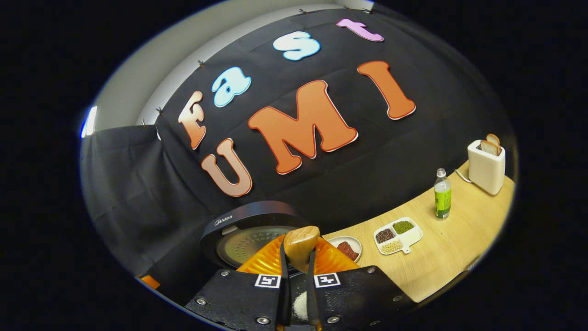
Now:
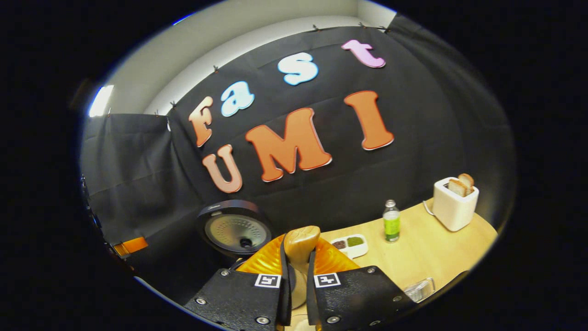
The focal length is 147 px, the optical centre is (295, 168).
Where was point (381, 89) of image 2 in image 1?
[389, 60]
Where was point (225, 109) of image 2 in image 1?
[218, 99]
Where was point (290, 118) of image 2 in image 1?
[300, 93]
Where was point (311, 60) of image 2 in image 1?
[309, 37]
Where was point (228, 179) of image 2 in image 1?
[235, 180]
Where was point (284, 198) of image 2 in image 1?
[308, 191]
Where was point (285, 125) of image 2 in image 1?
[296, 102]
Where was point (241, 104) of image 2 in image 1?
[237, 90]
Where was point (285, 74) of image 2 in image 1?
[283, 52]
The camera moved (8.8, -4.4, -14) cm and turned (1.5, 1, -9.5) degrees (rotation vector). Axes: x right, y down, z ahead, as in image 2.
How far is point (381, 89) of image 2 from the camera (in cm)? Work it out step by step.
In image 1: (389, 60)
Lens distortion: too large to triangulate
Estimated depth ≈ 53.6 cm
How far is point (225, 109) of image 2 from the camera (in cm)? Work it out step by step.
In image 1: (218, 99)
Lens distortion: too large to triangulate
Estimated depth ≈ 75.6 cm
